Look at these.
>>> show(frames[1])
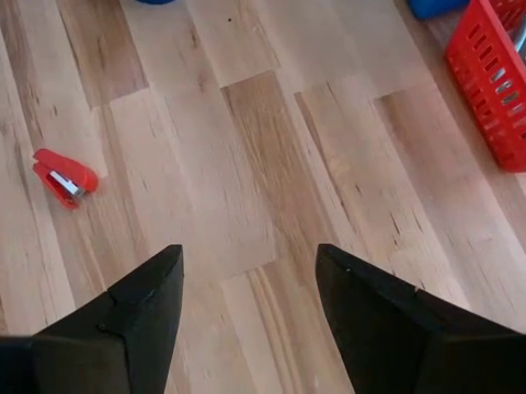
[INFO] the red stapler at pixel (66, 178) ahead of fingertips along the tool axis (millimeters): 112
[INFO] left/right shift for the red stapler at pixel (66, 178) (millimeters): 106 left
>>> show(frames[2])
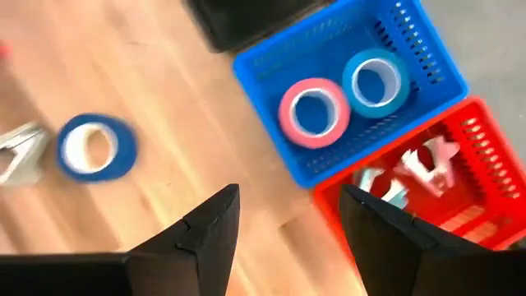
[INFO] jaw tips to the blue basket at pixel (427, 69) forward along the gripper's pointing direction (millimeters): 137
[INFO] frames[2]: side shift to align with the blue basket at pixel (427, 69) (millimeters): 124 right
